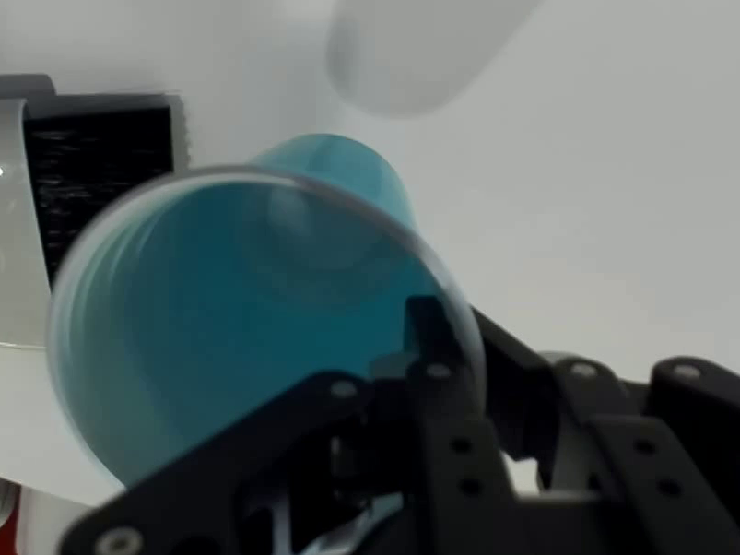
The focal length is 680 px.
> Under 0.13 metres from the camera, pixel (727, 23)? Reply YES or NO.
NO
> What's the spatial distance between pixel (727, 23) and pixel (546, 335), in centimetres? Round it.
19 centimetres
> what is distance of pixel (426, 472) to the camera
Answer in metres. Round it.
0.09 metres
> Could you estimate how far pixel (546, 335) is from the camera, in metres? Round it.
0.42 metres
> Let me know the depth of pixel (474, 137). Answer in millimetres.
333 millimetres
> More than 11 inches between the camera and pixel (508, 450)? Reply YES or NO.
NO
